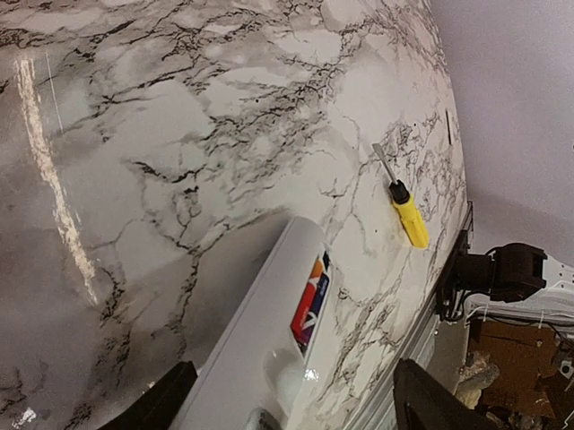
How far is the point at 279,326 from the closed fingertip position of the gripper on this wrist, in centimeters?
1.9

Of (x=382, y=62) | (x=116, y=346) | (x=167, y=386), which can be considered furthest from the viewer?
(x=382, y=62)

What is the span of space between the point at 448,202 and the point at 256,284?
0.406 meters

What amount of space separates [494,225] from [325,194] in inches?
23.25

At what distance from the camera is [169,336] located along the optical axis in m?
0.112

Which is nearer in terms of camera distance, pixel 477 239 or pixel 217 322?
pixel 217 322

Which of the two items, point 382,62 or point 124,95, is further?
point 382,62

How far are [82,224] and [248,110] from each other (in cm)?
9.2

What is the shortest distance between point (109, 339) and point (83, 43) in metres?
0.110

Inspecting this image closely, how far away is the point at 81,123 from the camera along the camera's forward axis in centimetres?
8.4

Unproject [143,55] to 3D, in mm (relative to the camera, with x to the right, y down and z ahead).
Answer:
(-59, -66, 98)

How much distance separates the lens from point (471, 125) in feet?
1.716

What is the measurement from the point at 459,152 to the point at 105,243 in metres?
0.573

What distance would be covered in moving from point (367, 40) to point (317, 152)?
0.456 ft

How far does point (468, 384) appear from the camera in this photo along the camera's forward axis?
61.44 inches

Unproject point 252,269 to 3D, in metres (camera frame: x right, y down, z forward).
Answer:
(-0.019, 0.023, 0.145)

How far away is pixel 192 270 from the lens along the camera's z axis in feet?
0.396

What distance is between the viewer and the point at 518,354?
180.3cm

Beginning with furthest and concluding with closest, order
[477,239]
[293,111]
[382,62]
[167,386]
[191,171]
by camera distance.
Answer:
[477,239], [382,62], [293,111], [191,171], [167,386]

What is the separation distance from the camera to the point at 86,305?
0.087m

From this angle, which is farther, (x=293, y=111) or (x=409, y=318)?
(x=409, y=318)

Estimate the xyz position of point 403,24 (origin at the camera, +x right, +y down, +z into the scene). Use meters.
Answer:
(0.136, -0.243, 0.304)

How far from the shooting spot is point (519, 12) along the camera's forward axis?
36.0 centimetres

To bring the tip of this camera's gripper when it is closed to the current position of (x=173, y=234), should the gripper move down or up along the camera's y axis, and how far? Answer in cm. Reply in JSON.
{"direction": "up", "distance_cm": 4.8}

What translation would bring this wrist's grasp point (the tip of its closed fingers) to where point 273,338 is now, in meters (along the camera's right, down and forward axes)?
(-0.008, -0.014, 0.005)

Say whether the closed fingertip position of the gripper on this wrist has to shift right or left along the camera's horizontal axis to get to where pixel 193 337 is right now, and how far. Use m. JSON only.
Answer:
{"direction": "left", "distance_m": 0.044}

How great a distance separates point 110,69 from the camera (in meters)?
0.089
